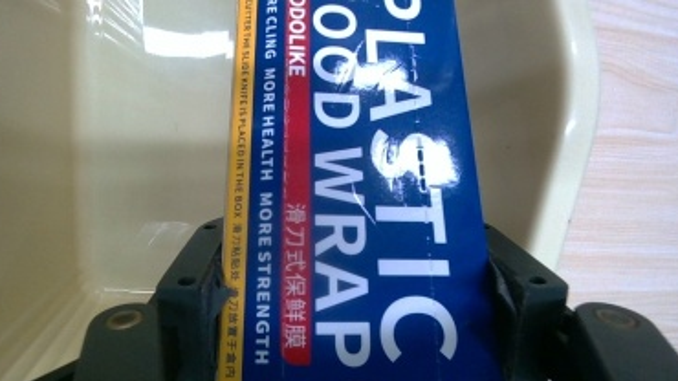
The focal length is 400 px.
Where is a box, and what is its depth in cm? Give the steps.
Location: (358, 359)
Edges: (226, 219), (482, 219)
Span in the image = 482 - 226 = 256 px
Actual span ≈ 5.2 cm
Depth = focal length × actual span / span in the image = 400 × 5.2 / 256 = 8.1 cm
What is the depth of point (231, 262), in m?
0.079
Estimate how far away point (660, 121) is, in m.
0.274
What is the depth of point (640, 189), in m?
0.287
